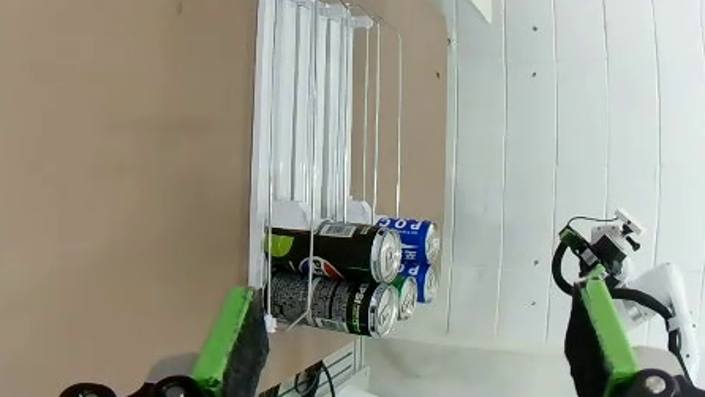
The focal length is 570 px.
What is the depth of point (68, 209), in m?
0.396
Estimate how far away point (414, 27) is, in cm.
104.5
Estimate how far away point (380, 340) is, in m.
2.199
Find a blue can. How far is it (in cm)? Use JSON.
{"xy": [419, 233], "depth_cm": 68.6}
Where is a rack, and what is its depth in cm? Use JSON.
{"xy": [310, 67], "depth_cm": 69.8}
